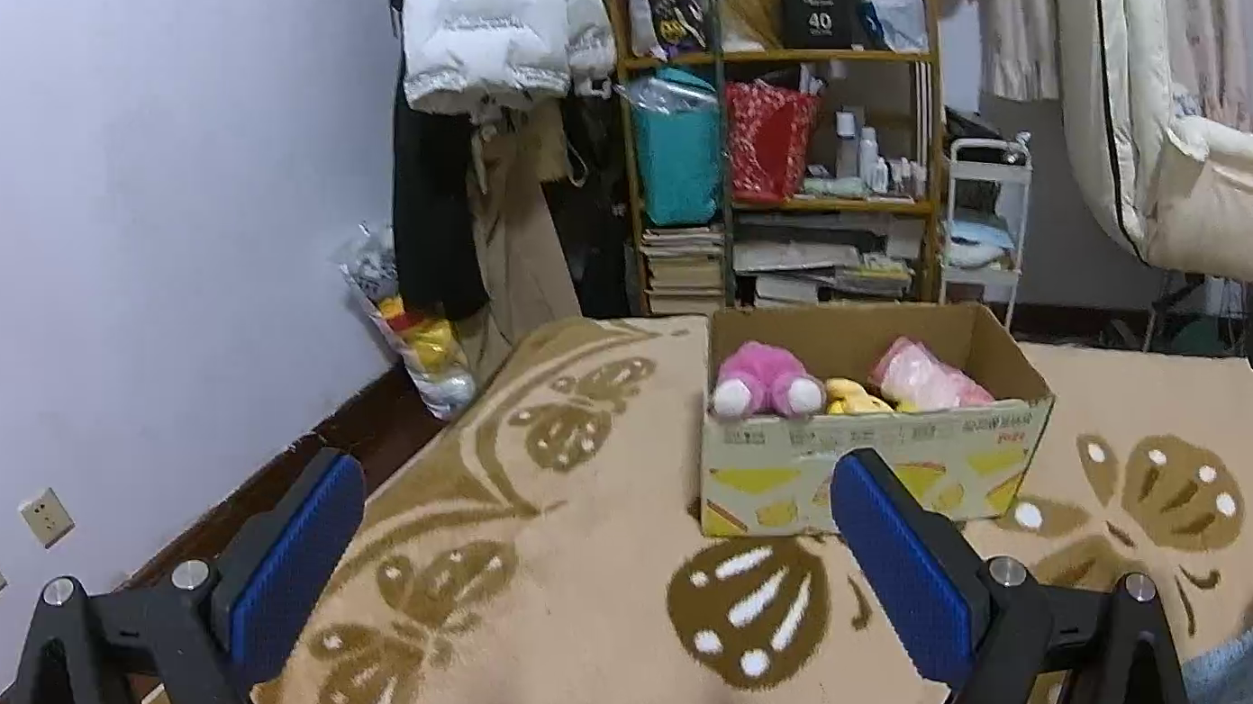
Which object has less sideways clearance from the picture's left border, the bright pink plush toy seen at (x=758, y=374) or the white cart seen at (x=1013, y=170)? the bright pink plush toy
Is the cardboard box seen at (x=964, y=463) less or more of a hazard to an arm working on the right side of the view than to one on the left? more
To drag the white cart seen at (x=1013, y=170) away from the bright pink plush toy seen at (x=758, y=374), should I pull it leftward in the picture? no
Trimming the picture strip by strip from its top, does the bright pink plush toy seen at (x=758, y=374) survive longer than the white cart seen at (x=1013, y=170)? yes
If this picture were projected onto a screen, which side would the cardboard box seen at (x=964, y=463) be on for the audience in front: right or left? right
